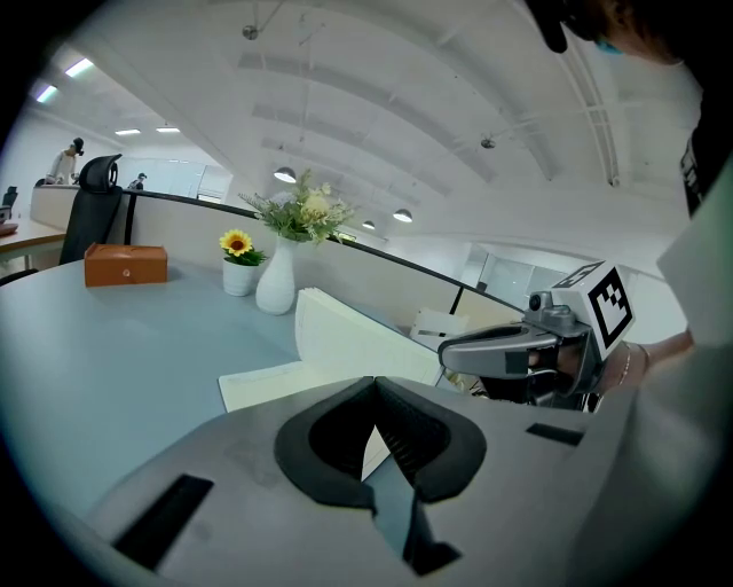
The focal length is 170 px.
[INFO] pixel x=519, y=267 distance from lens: 3.92 metres
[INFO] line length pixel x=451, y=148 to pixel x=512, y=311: 3.40 metres
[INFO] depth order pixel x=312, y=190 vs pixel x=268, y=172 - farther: Pixel x=268, y=172
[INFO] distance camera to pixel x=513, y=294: 3.96 metres
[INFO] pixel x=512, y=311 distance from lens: 1.37 metres
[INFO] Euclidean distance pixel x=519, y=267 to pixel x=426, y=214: 3.10 metres
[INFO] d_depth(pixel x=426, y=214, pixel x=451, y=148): 2.16 metres
